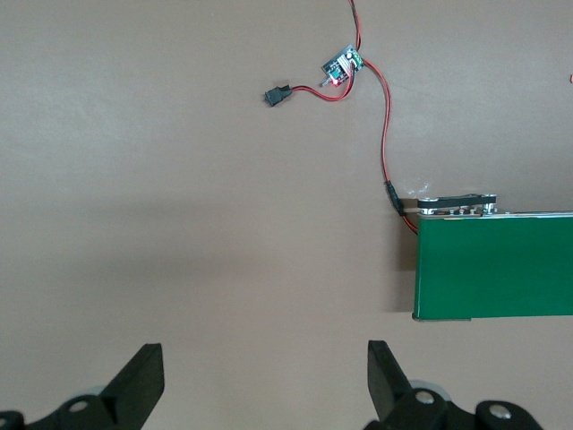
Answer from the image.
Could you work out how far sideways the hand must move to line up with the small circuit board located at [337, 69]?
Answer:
Right 3.0 inches
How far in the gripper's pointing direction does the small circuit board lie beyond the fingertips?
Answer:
13.7 inches
